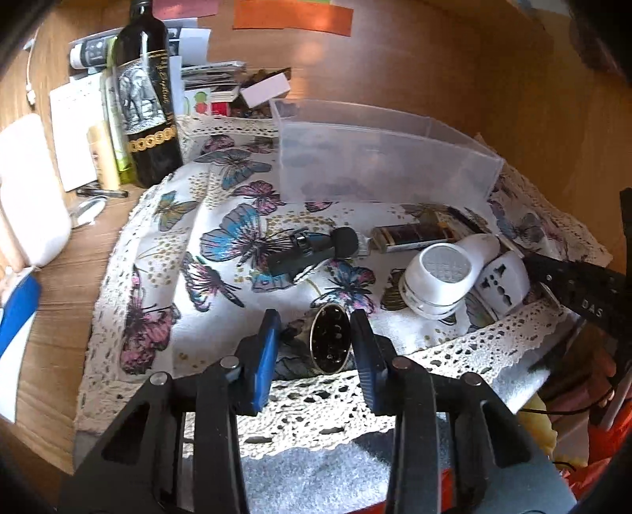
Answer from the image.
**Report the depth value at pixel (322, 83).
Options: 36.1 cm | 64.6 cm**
36.1 cm

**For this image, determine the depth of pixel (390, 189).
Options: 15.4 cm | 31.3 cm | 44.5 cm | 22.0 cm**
22.0 cm

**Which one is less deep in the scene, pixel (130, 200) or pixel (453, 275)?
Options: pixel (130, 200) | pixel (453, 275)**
pixel (453, 275)

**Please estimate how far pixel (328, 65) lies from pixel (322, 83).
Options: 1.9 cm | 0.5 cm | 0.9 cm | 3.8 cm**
3.8 cm

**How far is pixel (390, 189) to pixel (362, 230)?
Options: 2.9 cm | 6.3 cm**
6.3 cm

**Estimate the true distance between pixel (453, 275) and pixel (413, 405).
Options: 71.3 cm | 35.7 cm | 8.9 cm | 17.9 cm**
8.9 cm

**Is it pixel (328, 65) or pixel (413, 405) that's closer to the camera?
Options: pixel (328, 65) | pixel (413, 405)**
pixel (413, 405)

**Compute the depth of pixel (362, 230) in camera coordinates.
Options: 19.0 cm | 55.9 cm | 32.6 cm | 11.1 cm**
19.0 cm

